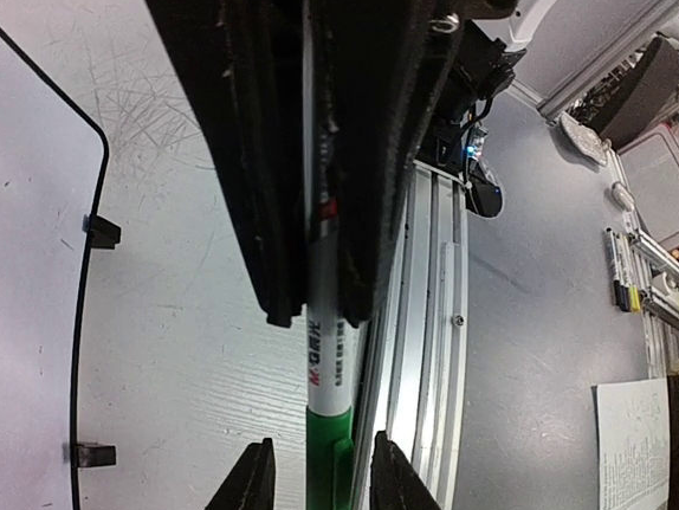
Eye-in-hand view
depth of the green-capped marker located at column 327, row 378
(Unit: m) Answer in a sentence. -> The green-capped marker located at column 327, row 378 has a depth from the camera of 0.081 m.
What distance separates the spot at column 91, row 387 from the camera, in m? Answer in a sentence. -> The camera sees the spot at column 91, row 387 at a depth of 0.237 m.
Find how much deeper the aluminium rail located at column 432, row 330 is than the whiteboard located at column 18, row 271 in this image. (Unit: m) Answer in a sentence. -> The front-to-back separation from the whiteboard located at column 18, row 271 back to the aluminium rail located at column 432, row 330 is 0.178 m.
